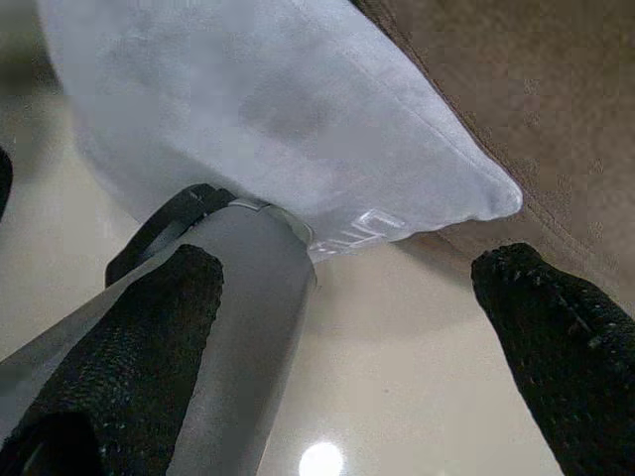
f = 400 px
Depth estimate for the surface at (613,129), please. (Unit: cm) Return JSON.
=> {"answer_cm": 19.3}
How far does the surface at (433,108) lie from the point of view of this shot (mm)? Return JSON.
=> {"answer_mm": 177}
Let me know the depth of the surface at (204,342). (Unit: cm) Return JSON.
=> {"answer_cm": 9.4}
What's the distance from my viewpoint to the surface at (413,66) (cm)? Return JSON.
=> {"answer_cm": 17.3}
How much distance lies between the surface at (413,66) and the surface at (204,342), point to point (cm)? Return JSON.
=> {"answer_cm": 14.3}
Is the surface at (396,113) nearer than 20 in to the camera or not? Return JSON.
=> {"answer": true}
